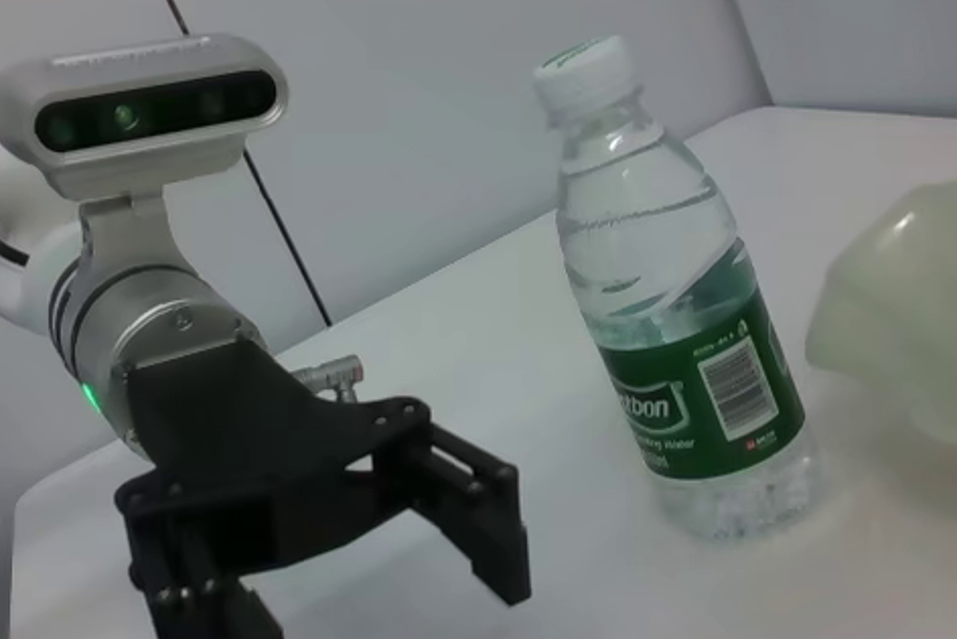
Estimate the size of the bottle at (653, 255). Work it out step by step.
Actual size: about 17.9 cm
Opposite edges: (571, 49), (763, 529)
Size in the image = sqrt((763 - 571)^2 + (529 - 49)^2) = 517 px
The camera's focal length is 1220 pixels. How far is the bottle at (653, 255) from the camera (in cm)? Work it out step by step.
Depth = focal length * actual size / size in the image = 1220 * 17.9 / 517 = 42.2 cm
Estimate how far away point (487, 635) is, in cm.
44.3
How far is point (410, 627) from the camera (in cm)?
46.9
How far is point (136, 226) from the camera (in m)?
0.425
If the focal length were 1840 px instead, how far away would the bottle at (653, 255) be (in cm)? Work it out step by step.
Depth = focal length * actual size / size in the image = 1840 * 17.9 / 517 = 63.7 cm
